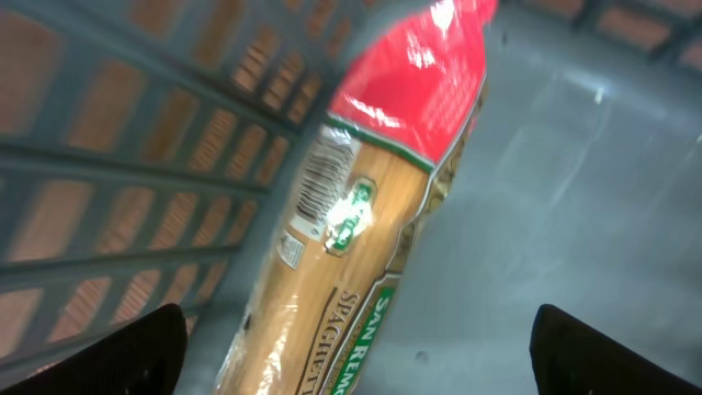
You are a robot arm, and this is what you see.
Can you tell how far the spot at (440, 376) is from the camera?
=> About 19 cm.
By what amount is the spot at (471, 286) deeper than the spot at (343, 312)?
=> About 4 cm.
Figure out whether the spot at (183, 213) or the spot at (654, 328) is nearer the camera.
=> The spot at (183, 213).
